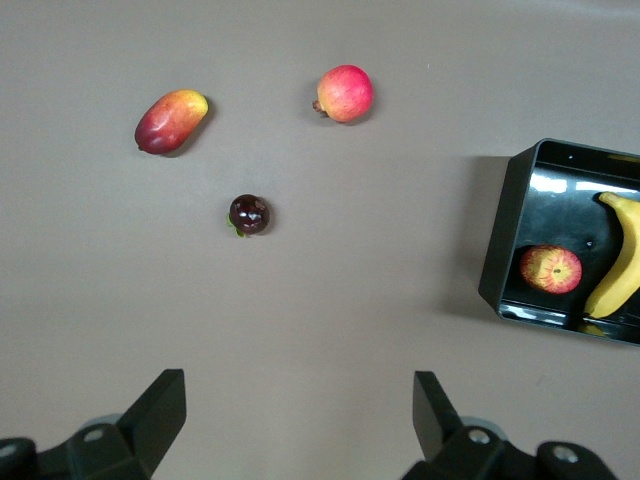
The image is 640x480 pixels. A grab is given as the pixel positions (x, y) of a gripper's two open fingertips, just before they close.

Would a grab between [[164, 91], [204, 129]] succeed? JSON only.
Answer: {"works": true}

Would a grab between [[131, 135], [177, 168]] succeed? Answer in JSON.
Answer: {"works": false, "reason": "slips"}

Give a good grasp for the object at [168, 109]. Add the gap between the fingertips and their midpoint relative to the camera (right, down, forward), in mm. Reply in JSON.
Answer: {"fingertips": [[159, 95], [200, 135]], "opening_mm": 86, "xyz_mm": [-216, -195, 585]}

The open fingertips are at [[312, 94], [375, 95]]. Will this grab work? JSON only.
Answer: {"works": true}

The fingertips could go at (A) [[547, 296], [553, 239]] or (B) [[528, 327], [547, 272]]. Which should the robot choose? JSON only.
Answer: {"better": "A", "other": "finger_hits_object"}

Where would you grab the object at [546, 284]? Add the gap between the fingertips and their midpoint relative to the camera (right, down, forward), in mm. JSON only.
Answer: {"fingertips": [[536, 295], [557, 239]], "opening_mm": 89, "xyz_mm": [330, 34, 568]}

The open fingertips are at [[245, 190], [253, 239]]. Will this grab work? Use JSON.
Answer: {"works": true}

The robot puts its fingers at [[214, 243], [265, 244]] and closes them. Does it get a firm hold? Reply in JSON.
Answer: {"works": false, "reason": "misses"}

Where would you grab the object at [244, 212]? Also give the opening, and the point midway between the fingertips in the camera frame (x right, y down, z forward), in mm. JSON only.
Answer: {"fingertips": [[247, 188], [254, 240]], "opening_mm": 81, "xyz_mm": [-111, -46, 597]}

